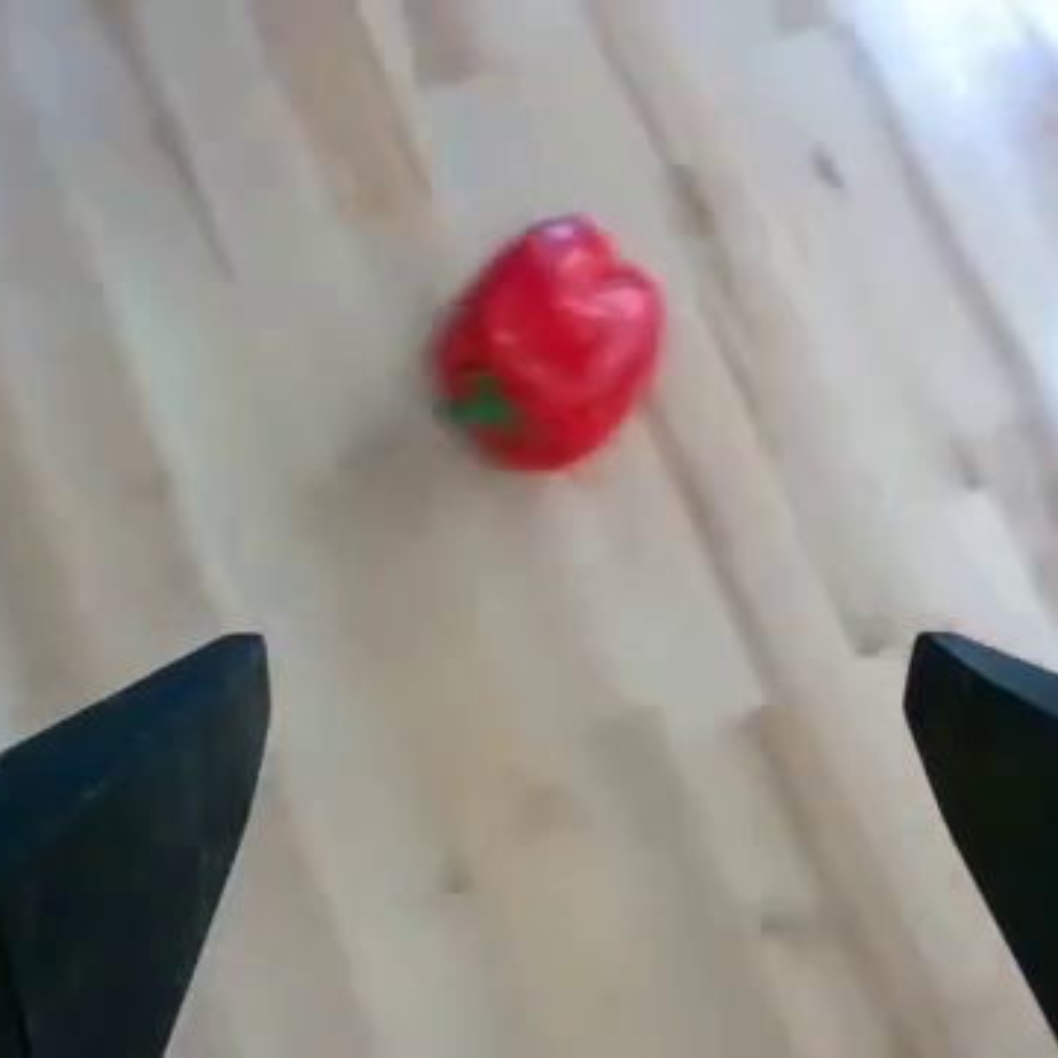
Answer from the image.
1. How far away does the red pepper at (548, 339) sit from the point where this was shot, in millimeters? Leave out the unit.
309
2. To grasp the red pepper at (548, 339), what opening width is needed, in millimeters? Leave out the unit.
81
